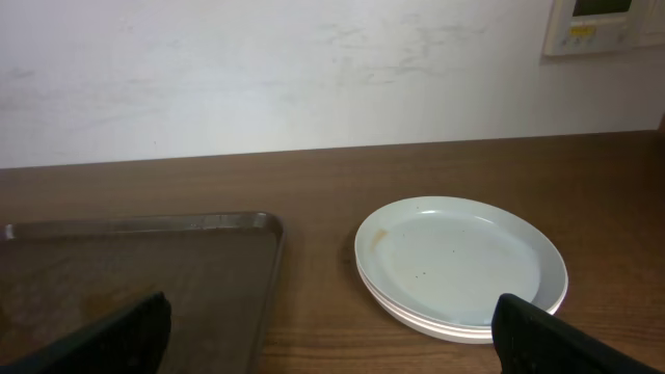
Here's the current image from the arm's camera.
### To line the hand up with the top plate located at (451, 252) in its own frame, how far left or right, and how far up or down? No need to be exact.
To line the gripper up with the top plate located at (451, 252) in its own frame, it should move 12 cm to the right and 13 cm down.

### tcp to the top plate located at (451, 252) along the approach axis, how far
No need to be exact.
The along-axis distance from the fingertips to the top plate located at (451, 252) works out to 21 cm.

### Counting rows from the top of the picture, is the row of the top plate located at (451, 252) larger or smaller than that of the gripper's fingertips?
The row number is smaller for the top plate located at (451, 252).

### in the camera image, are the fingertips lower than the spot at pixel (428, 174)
Yes.

